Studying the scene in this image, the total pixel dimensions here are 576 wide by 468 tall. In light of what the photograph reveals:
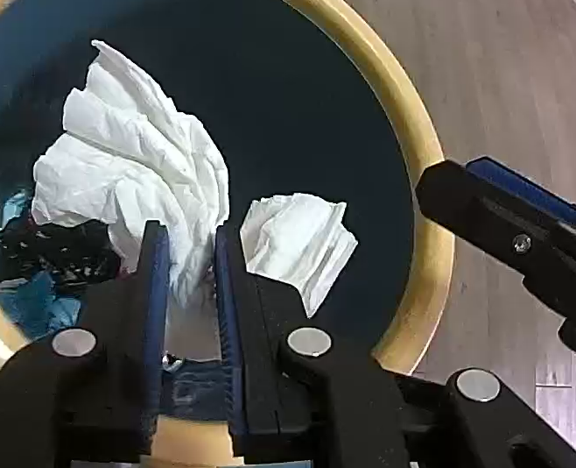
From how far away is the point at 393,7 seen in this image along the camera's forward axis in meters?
0.817

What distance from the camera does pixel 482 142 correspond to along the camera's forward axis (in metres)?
0.825

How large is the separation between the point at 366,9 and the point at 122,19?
0.577 metres

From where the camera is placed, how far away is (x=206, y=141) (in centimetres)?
14.1

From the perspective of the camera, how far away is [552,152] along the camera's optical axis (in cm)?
96.5

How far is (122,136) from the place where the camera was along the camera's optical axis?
13.4 cm

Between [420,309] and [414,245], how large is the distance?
0.126 feet

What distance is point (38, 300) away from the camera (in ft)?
1.033

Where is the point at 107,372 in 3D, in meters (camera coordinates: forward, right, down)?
(0.080, -0.027, 0.023)

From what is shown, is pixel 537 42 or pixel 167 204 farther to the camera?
pixel 537 42

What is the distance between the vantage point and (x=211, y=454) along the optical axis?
0.174 m

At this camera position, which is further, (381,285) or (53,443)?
(381,285)

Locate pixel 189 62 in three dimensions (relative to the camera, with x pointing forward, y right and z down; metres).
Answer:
(0.331, -0.063, -0.110)

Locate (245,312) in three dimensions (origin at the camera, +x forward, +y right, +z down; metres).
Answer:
(0.092, -0.007, 0.014)

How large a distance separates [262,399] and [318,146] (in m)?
0.276

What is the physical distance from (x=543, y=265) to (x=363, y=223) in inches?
7.53

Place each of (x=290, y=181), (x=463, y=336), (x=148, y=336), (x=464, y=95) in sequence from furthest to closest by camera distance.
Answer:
(x=464, y=95) → (x=463, y=336) → (x=290, y=181) → (x=148, y=336)

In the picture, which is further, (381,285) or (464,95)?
(464,95)

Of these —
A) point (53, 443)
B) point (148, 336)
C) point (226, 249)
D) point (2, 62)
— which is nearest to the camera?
point (53, 443)

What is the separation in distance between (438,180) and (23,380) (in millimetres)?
125

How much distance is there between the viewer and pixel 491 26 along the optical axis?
0.999 meters

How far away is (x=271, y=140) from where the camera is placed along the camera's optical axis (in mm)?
365
